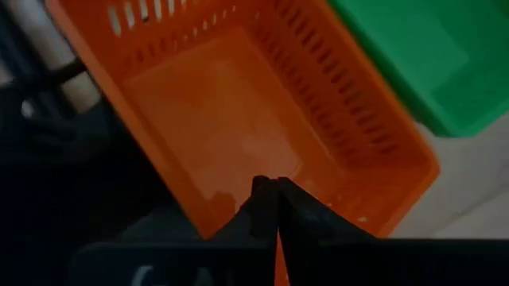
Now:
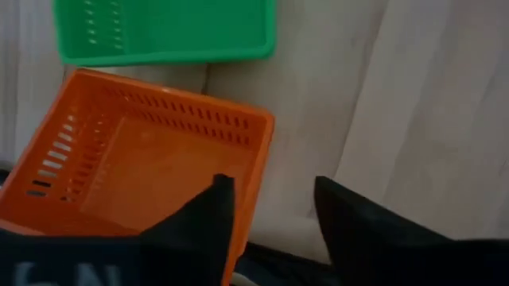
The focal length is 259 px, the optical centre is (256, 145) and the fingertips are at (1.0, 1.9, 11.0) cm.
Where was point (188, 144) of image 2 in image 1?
[284, 111]
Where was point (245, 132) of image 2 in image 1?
[374, 152]
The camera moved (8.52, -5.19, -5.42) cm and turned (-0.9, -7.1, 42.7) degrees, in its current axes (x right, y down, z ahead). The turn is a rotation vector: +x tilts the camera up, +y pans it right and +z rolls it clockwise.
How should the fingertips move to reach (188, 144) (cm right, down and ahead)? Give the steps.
Same point in image 1: (284, 111)
Lens distortion: small
Without the rotation = (284, 111) rotated by (0.9, 7.1, -42.7) degrees = (281, 85)
Shift in x = 281 - 188 = 93 px
Pixels from centre = 281 - 256 = 25 px
Depth = (focal length × move right - pixels from centre × move ahead) / shift = (259 × 8.52 - 25 × (-5.42)) / 93 = (2206.68 - (-135.5)) / 93 = 2342.18 / 93 = 25.2 cm
Right of the camera = (x - centre x) × depth / focal length = (188 - 256) × 25.2 / 259 = -6.6 cm
Down from the camera = (y - centre y) × depth / focal length = (144 - 145) × 25.2 / 259 = -0.1 cm
From the fingertips = (right, down, depth) - fingertips = (-6.6, -0.1, 25.2) - (1.0, 1.9, 11.0) = (-7.6, -2.0, 14.2) cm
If I closed now, would that point be between the fingertips? no
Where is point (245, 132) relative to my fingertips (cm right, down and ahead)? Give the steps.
Same point in image 1: (374, 152)
Lens distortion: small
Without the rotation = (374, 152) rotated by (0.9, 7.1, -42.7) degrees = (382, 49)
Shift in x = 382 - 245 = 137 px
Pixels from centre = 382 - 256 = 126 px
Depth = (focal length × move right - pixels from centre × move ahead) / shift = (259 × 8.52 - 126 × (-5.42)) / 137 = (2206.68 - (-682.92)) / 137 = 2889.6 / 137 = 21.1 cm
Right of the camera = (x - centre x) × depth / focal length = (245 - 256) × 21.1 / 259 = -0.9 cm
Down from the camera = (y - centre y) × depth / focal length = (132 - 145) × 21.1 / 259 = -1.1 cm
From the fingertips = (right, down, depth) - fingertips = (-0.9, -1.1, 21.1) - (1.0, 1.9, 11.0) = (-1.9, -3.0, 10.1) cm
If I closed now, would that point be between the fingertips? no
